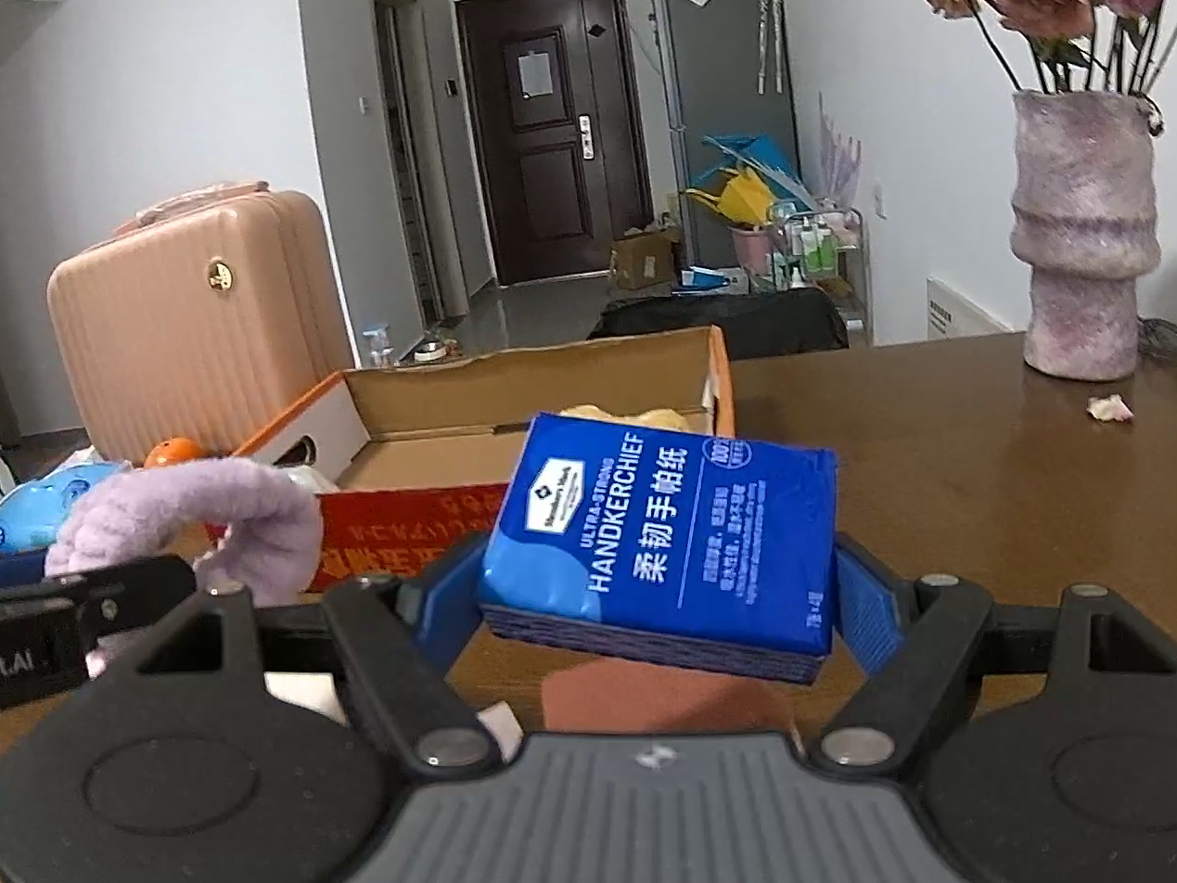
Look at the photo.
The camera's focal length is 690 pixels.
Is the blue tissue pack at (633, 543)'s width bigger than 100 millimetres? no
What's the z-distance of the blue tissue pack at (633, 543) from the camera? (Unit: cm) 12.8
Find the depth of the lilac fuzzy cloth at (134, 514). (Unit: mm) 155
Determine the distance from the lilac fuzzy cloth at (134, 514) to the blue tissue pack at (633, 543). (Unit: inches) 5.9
